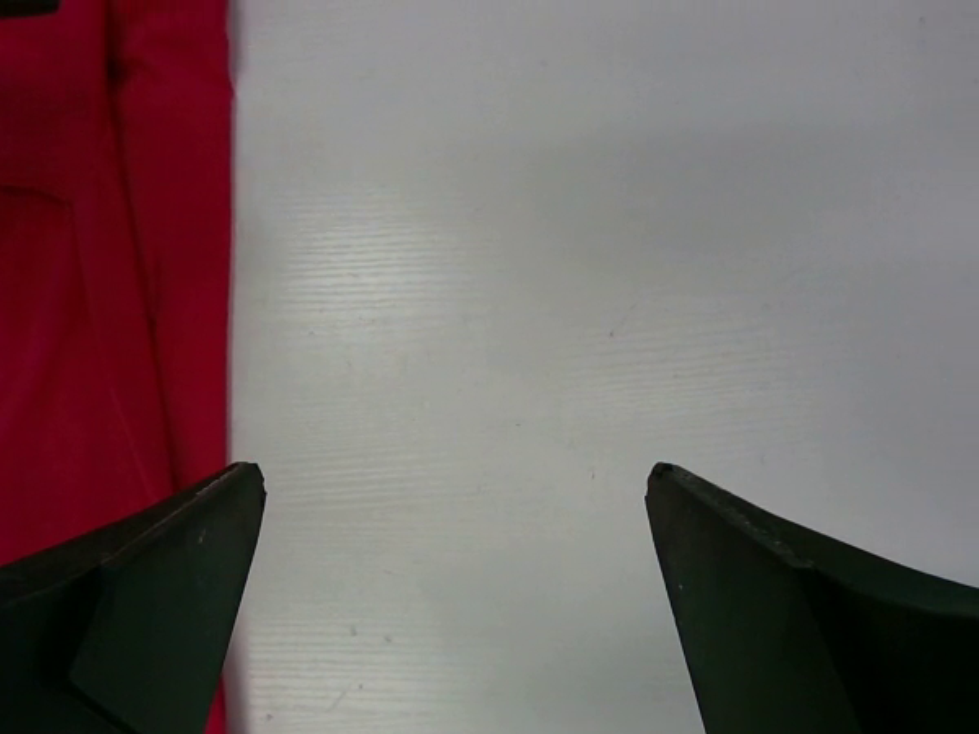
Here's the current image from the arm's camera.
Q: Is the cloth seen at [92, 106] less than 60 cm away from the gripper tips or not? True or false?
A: true
